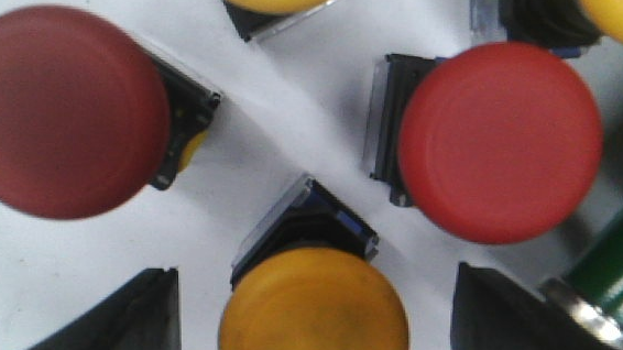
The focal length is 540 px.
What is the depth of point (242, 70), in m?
0.170
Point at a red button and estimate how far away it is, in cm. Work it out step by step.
Position in the image: (501, 146)
Edges: (400, 143), (601, 143)
Apparent span = 601 - 400 = 201 px
True span ≈ 3.8 cm
Depth = focal length · true span / apparent span = 540 · 3.8 / 201 = 10.2 cm
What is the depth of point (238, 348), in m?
0.106
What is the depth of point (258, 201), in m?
0.178
